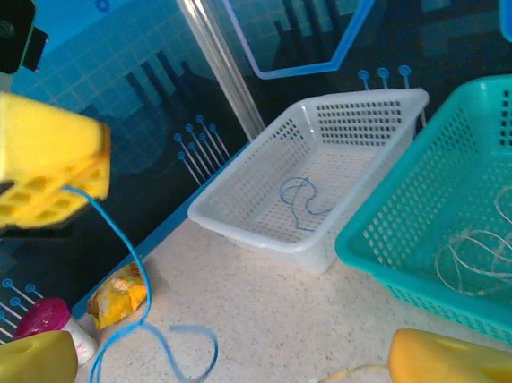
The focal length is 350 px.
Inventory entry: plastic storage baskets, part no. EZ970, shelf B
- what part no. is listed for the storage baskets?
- EZ970
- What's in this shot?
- Two perforated plastic baskets, one white and one teal, sit on a speckled surface with string in them, while yellow gripper parts, a blue cord and a crinkled yellow packet are also in view.
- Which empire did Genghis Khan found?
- Genghis Khan founded the Mongol Empire.
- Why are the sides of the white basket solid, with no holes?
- They aren't solid; they're perforated.
- I'd like to know the width of the crinkled yellow packet @ x=117, y=300. In cm, please. Reply in plain English.
- Measured across, the crinkled yellow packet @ x=117, y=300 comes to 10.9 cm.
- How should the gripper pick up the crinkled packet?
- Close slowly with a light grip so the packet isn't crushed or torn.
- Of the two, the object @ x=50, y=318 and the white basket @ x=315, y=192, which is closest to the camera? Reply in plain English.
- Between the white basket @ x=315, y=192 and the object @ x=50, y=318, the nearer to the camera turns out to be the object @ x=50, y=318.
